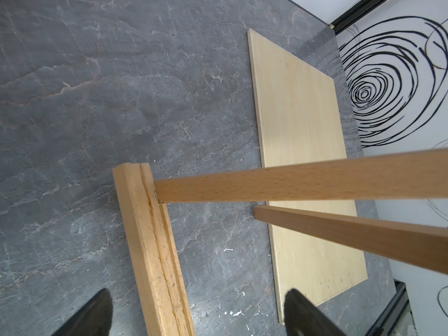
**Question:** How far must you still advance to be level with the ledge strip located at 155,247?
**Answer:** about 5.8 centimetres

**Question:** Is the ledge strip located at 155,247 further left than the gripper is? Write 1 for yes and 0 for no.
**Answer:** 1

